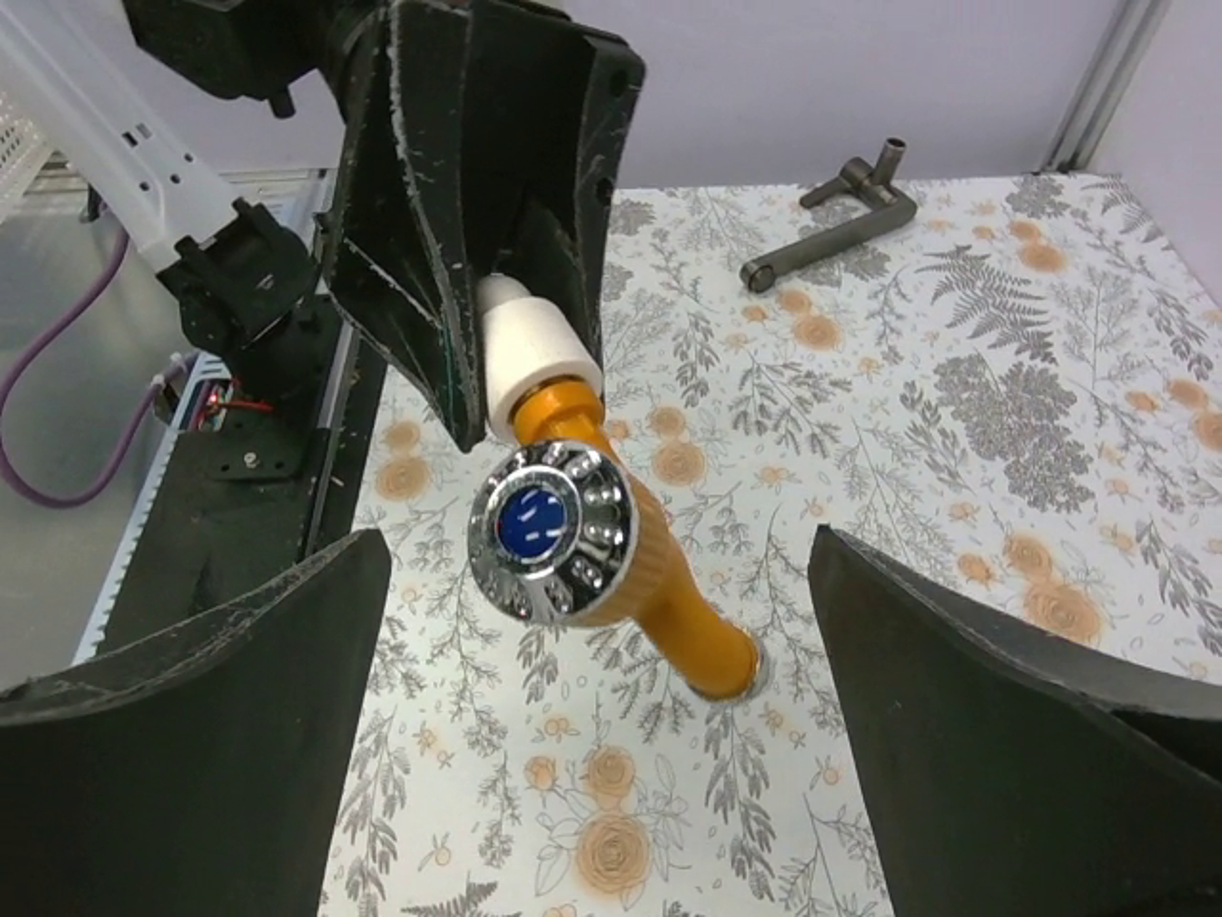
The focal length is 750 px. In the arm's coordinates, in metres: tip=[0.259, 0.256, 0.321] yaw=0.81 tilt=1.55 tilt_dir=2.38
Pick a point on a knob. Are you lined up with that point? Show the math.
Knob: at (548, 532)
Where the gripper would land if it went straight down: (597, 549)
Offset right in the picture ~ -0.010 m
Offset up in the picture ~ 0.002 m
Picture right, in the arm's axes = (cos(yaw), sin(yaw)) = (cos(0.81), sin(0.81)) = (0.689, 0.724)
Picture up, in the arm's axes = (-sin(yaw), cos(yaw)) = (-0.724, 0.689)
Move = offset right * picture right + offset up * picture up = -0.010 * (0.689, 0.724) + 0.002 * (-0.724, 0.689) = (-0.008, -0.006) m
Goal = tip + move = (0.259, 0.256) + (-0.008, -0.006) = (0.251, 0.250) m
Distance to move = sqrt((-0.008)**2 + (-0.006)**2) = 0.010 m
Lined up (within 0.02 m)? 0.010 < 0.02, so yes
